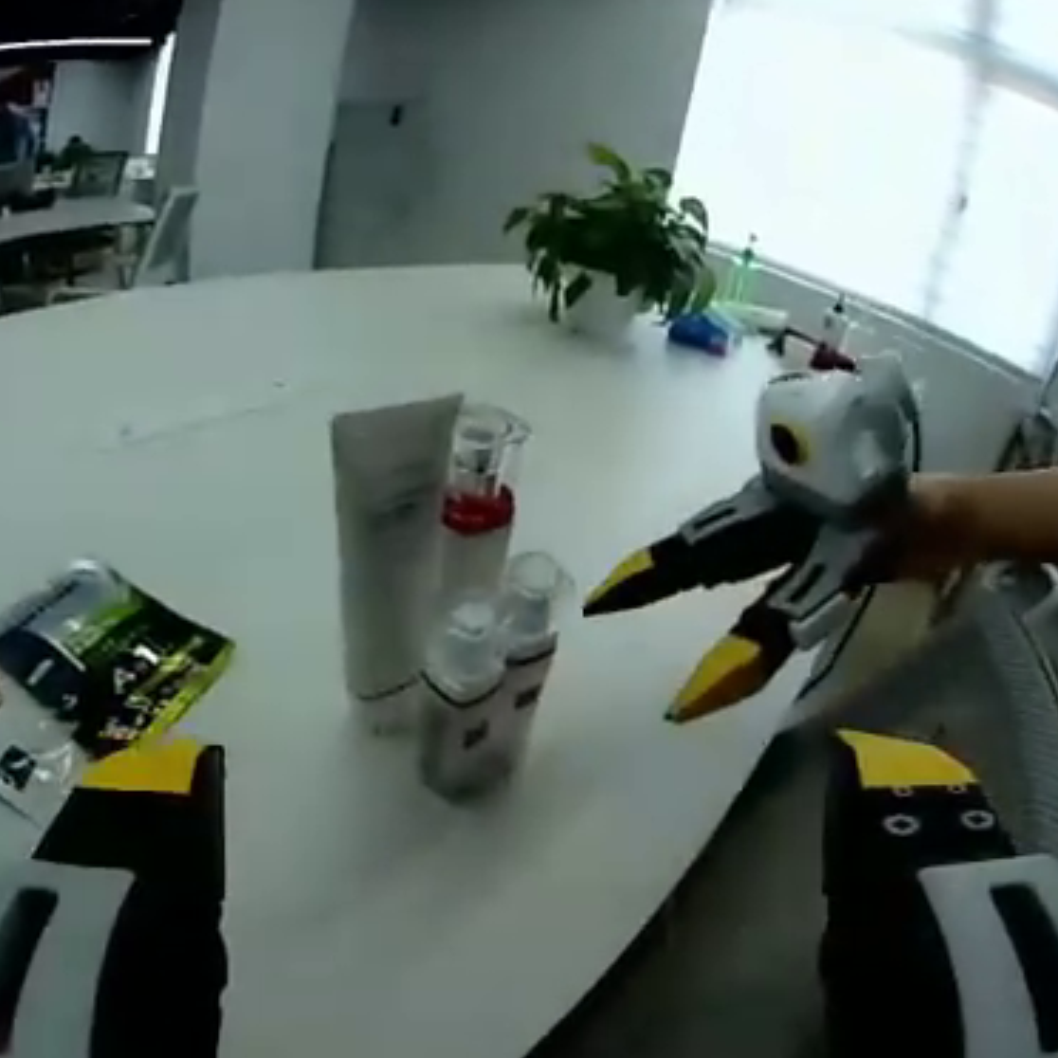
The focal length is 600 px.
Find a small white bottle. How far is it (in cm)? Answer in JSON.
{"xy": [462, 692], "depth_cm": 23.1}
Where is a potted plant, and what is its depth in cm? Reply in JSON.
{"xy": [618, 251], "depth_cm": 97.6}
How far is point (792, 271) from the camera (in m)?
2.18
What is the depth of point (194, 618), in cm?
33.4
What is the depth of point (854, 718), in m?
0.31
